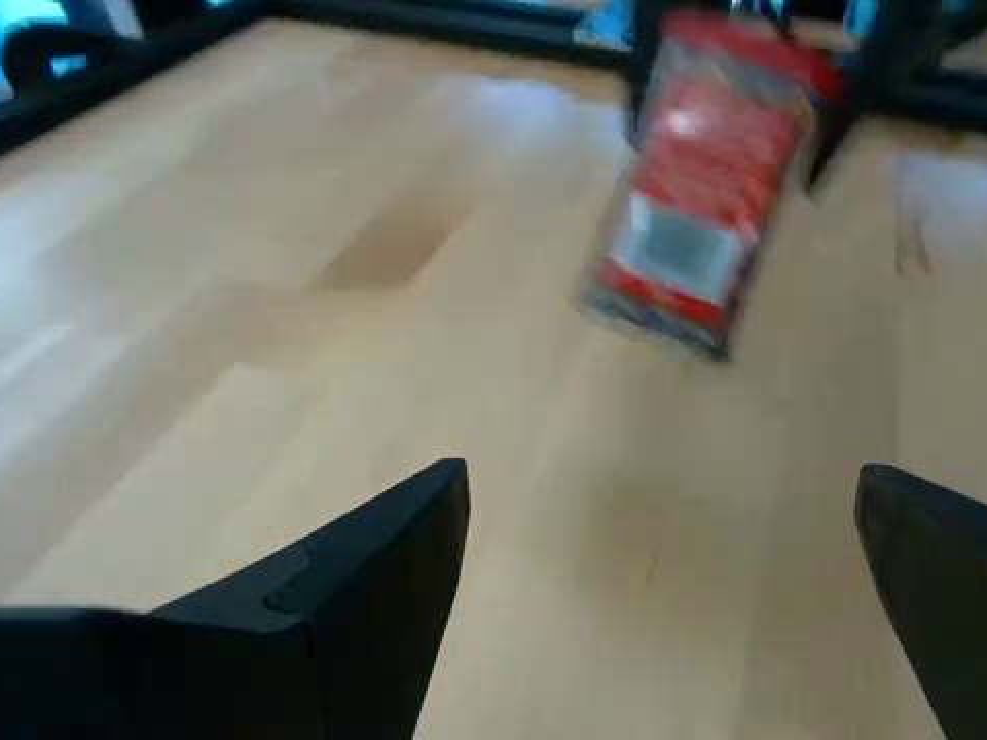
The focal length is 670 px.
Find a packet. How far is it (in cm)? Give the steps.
Pixel: (714, 181)
Opposite edges: (636, 147), (776, 203)
Size in pixels = sqrt((776 - 636)^2 + (203 - 147)^2) = 151 px
Actual size ≈ 3.9 cm
Distance = focal length * actual size / size in pixels = 670 * 3.9 / 151 = 17.3 cm
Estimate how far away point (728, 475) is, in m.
0.259
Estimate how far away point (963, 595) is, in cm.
7.9
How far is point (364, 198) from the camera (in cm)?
38.5
